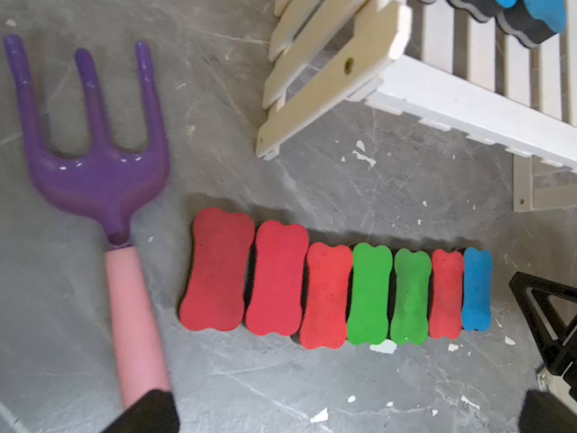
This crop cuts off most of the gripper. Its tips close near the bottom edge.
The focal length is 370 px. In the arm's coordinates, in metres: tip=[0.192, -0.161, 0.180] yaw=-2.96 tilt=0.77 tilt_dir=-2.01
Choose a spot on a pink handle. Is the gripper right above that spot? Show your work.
Pink handle: pixel (136, 333)
Spot straight below the gripper: (220, 320)
Error right in the image ≈ -0.046 m
Error up in the image ≈ -0.003 m
Image right, in the arm's axes = (cos(yaw), sin(yaw)) = (cos(-2.96), sin(-2.96)) = (-0.984, -0.181)
Image up, in the arm's axes = (-sin(yaw), cos(yaw)) = (0.181, -0.984)
Move = error right × image right + error up × image up = -0.046 × (-0.984, -0.181) + (-0.003) × (0.181, -0.984) = (0.045, 0.011) m
Goal = tip + move = (0.192, -0.161) + (0.045, 0.011) = (0.237, -0.150) m
Length of the move = √(0.045² + 0.011²) = 0.046 m
Lined up (within 0.02 m)? 0.046 ≥ 0.02, so no
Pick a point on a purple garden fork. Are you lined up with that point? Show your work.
Purple garden fork: pixel (99, 186)
Spot straight below the gripper: (220, 320)
Error right in the image ≈ -0.069 m
Error up in the image ≈ 0.076 m
Image right, in the arm's axes = (cos(yaw), sin(yaw)) = (cos(-2.96), sin(-2.96)) = (-0.984, -0.181)
Image up, in the arm's axes = (-sin(yaw), cos(yaw)) = (0.181, -0.984)
Move = error right × image right + error up × image up = -0.069 × (-0.984, -0.181) + 0.076 × (0.181, -0.984) = (0.082, -0.062) m
Goal = tip + move = (0.192, -0.161) + (0.082, -0.062) = (0.274, -0.223) m
Length of the move = √(0.082² + (-0.062)²) = 0.103 m
Lined up (within 0.02 m)? 0.103 ≥ 0.02, so no
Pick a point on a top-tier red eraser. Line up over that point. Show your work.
Top-tier red eraser: pixel (324, 330)
Spot straight below the gripper: (220, 320)
Error right in the image ≈ 0.071 m
Error up in the image ≈ -0.012 m
Image right, in the arm's axes = (cos(yaw), sin(yaw)) = (cos(-2.96), sin(-2.96)) = (-0.984, -0.181)
Image up, in the arm's axes = (-sin(yaw), cos(yaw)) = (0.181, -0.984)
Move = error right × image right + error up × image up = 0.071 × (-0.984, -0.181) + (-0.012) × (0.181, -0.984) = (-0.072, -0.001) m
Goal = tip + move = (0.192, -0.161) + (-0.072, -0.001) = (0.120, -0.162) m
Length of the move = √((-0.072)² + (-0.001)²) = 0.072 m
Lined up before the move (within 0.02 m)? 0.072 ≥ 0.02, so no
